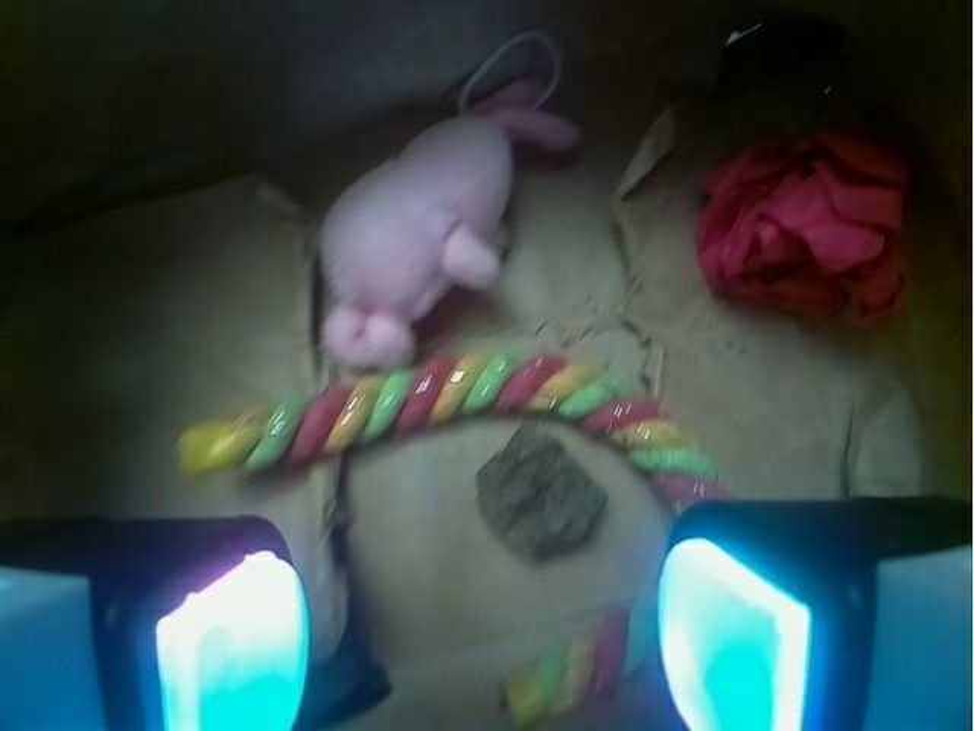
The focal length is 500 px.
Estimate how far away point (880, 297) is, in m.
0.122
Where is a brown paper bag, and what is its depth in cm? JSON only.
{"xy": [183, 305], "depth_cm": 15.5}
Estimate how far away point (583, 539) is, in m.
0.151
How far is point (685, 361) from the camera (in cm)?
15.9
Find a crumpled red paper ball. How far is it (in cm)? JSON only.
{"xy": [804, 226], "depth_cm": 11.6}
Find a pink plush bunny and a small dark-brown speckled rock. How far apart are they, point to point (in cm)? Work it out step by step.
Pink plush bunny: pixel (419, 236), depth ~ 12.8 cm
Small dark-brown speckled rock: pixel (539, 489), depth ~ 13.5 cm
Gap across the image ~ 7.3 cm
Depth gap = 13.5 - 12.8 = 0.7 cm
Distance = sqrt(gap across the image**2 + depth gap**2) = sqrt(7.3**2 + 0.7**2) = 7.3 cm
